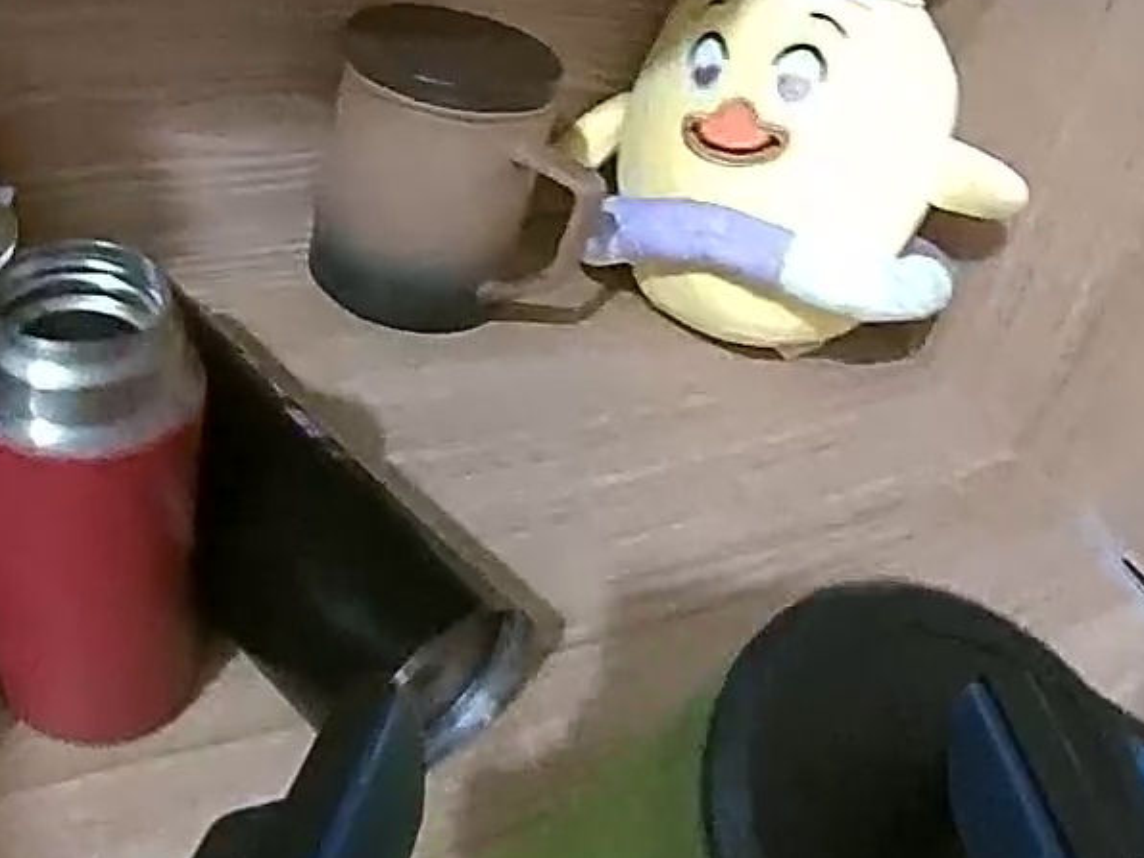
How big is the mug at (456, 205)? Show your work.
True span ≈ 13.4 cm
Edges: (456, 10), (456, 329)
Apparent span = 329 - 10 = 319 px
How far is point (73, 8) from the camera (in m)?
0.390
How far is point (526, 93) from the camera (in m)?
0.443
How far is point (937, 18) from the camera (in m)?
0.558
